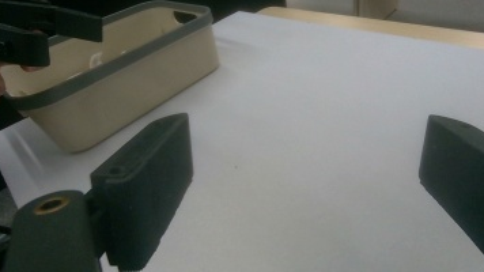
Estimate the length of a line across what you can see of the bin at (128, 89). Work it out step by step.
Real size ≈ 24.8 cm
Edges: (29, 117), (211, 12)
Size in the image = sqrt((211 - 29)^2 + (117 - 12)^2) = 210 px
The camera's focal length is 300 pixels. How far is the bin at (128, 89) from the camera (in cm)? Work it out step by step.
Distance from the camera = focal length * real size / size in the image = 300 * 24.8 / 210 = 35.4 cm
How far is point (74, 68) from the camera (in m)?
0.471
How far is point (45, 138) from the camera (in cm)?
39.0
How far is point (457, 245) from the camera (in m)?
0.205
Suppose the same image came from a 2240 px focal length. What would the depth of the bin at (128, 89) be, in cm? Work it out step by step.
Distance from the camera = focal length * real size / size in the image = 2240 * 24.8 / 210 = 264.5 cm
